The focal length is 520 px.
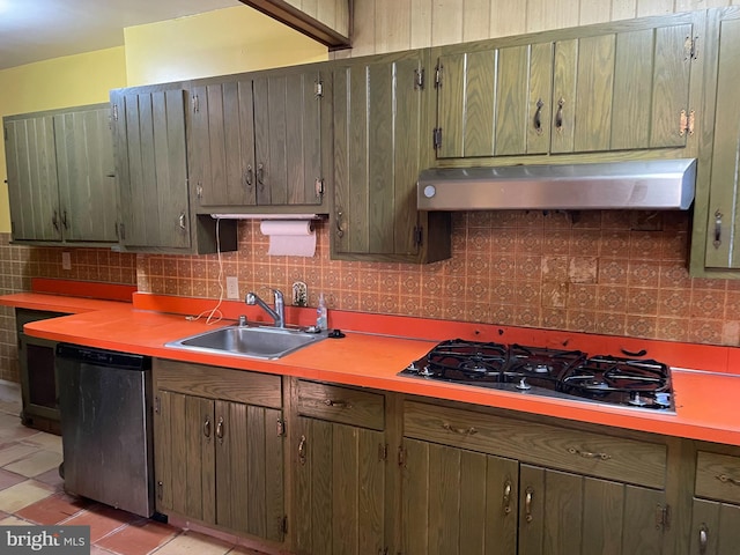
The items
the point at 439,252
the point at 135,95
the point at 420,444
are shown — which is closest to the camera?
the point at 420,444

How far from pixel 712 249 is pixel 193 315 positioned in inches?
105

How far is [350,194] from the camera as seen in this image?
235 centimetres

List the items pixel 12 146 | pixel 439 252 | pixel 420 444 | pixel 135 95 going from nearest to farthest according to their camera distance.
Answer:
1. pixel 420 444
2. pixel 439 252
3. pixel 135 95
4. pixel 12 146

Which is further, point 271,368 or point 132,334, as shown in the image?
point 132,334

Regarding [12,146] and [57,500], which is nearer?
[57,500]

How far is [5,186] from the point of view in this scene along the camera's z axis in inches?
168

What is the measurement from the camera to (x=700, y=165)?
5.76 feet

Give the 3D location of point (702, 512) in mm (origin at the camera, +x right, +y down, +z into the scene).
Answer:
(1009, 714, 1573)

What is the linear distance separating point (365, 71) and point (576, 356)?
59.1 inches

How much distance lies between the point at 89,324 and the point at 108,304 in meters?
0.77

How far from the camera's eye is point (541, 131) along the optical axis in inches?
77.2

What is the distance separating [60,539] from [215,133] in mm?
2137

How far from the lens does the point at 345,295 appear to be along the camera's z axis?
2.72m

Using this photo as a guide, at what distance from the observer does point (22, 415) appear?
3.86 m

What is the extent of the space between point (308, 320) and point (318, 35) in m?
1.42

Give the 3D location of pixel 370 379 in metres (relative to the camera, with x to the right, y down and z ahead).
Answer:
(0.00, 0.39, 1.96)

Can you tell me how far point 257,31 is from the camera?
2.76 m

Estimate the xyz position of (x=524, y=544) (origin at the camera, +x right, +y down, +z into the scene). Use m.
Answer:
(0.54, 0.93, 1.81)

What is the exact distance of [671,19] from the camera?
5.76ft

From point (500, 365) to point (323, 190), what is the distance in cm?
111

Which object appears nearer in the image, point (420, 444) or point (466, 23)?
point (420, 444)

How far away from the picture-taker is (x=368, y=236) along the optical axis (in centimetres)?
232
